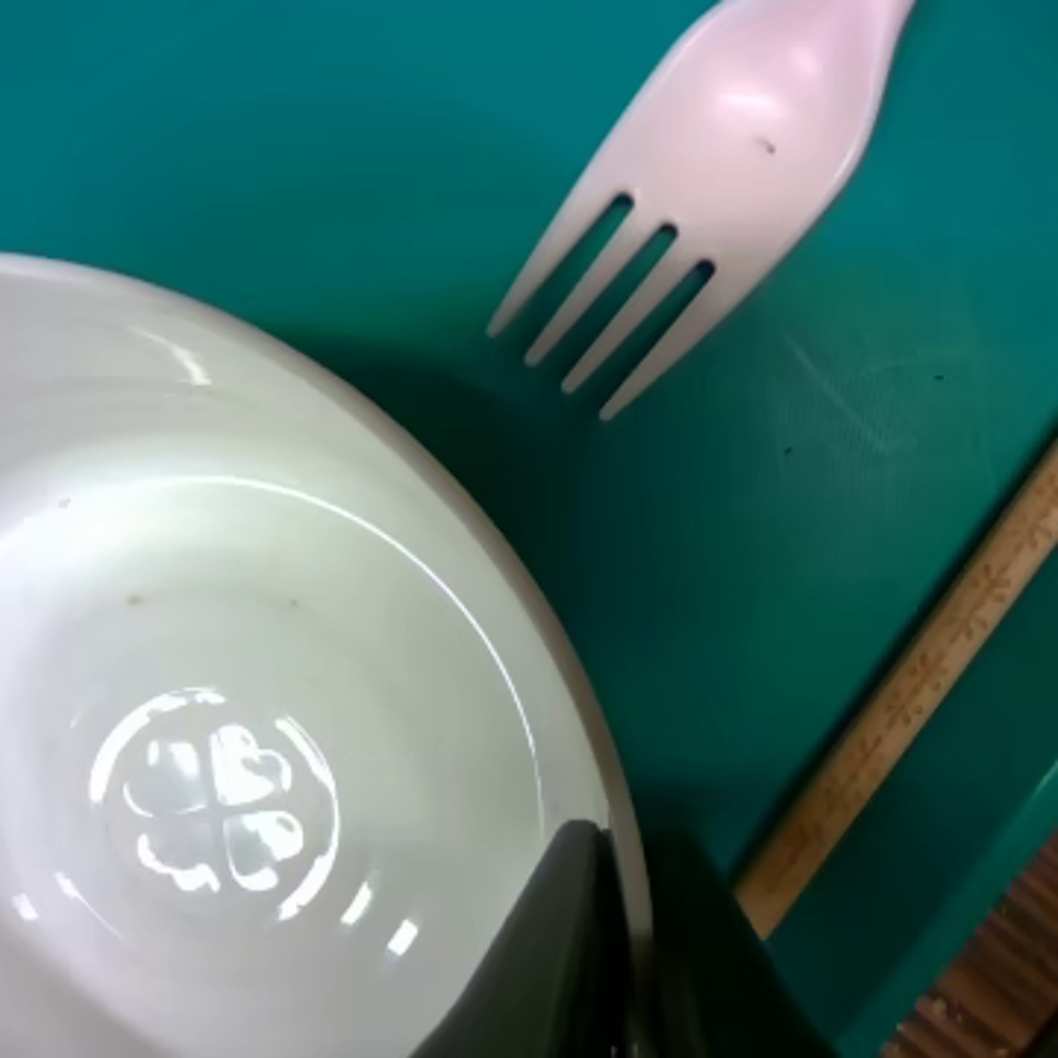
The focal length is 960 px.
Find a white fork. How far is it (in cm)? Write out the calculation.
Location: (730, 151)
Opposite edges: (626, 112), (796, 239)
Size in pixels = sqrt((796 - 626)**2 + (239 - 112)**2) = 212 px
Real size ~ 2.4 cm
Distance from the camera = focal length * real size / size in pixels = 960 * 2.4 / 212 = 10.9 cm
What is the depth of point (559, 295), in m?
0.115
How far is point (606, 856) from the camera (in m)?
0.083
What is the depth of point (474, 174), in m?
0.116
